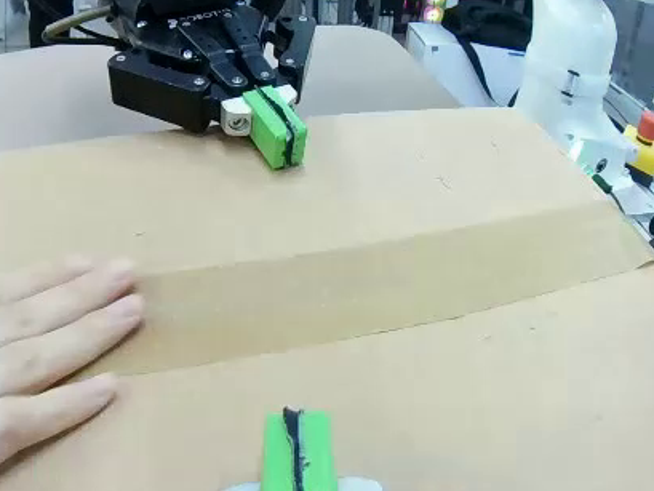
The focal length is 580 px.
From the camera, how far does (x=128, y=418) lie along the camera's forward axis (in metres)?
0.159

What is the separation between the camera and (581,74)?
633mm

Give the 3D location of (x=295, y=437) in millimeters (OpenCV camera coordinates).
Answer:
(-7, 44, 129)

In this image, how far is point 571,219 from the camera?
268mm

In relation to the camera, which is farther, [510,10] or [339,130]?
[510,10]

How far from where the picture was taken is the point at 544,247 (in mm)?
244

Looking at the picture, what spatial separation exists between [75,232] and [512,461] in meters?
0.191

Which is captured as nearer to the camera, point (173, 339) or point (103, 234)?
point (173, 339)

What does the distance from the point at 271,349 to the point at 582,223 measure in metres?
0.172

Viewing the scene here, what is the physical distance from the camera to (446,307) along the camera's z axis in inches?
8.10

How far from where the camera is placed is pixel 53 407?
0.158 m

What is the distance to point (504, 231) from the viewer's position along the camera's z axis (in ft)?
0.835

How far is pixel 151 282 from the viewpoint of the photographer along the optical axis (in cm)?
21.4

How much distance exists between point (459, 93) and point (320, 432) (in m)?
1.898

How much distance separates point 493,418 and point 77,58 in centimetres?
64.9

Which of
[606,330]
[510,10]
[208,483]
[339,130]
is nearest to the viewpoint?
[208,483]

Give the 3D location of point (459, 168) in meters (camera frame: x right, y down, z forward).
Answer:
(0.068, -0.040, 0.291)

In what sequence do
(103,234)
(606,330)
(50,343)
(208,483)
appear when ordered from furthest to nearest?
(103,234), (606,330), (50,343), (208,483)

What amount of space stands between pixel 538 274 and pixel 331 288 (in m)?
0.083

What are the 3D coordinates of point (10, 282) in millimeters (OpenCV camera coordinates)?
(-116, 12, 191)

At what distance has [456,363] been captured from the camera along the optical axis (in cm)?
18.5

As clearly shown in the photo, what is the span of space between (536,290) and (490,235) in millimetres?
41

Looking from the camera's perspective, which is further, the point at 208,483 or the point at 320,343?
the point at 320,343
